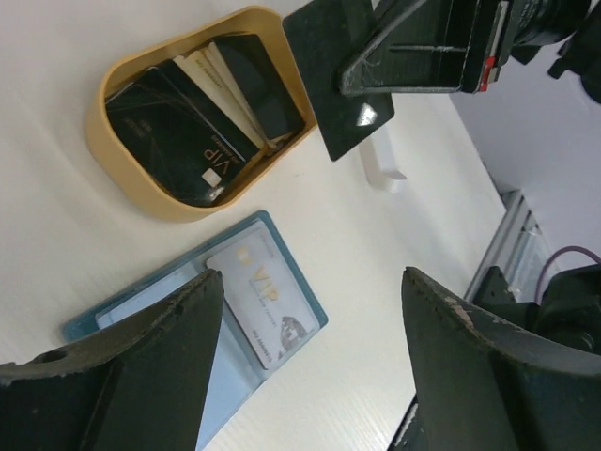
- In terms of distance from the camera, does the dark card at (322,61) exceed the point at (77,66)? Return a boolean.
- false
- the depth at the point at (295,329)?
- 29.8 centimetres
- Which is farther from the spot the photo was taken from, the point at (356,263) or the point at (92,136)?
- the point at (356,263)
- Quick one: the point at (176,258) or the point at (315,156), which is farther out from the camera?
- the point at (315,156)
